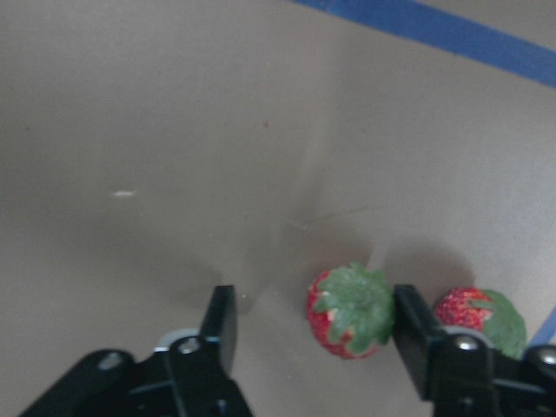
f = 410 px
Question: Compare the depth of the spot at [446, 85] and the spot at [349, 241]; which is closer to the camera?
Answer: The spot at [446, 85] is nearer the lens.

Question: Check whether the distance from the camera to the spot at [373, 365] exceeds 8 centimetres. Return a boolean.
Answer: true

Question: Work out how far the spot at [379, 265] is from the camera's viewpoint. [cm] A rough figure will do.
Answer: I'd estimate 15 centimetres.

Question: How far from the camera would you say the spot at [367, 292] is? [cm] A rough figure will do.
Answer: Estimated at 13 centimetres.

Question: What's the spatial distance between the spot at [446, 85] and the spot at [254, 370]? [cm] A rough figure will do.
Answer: ~13 centimetres

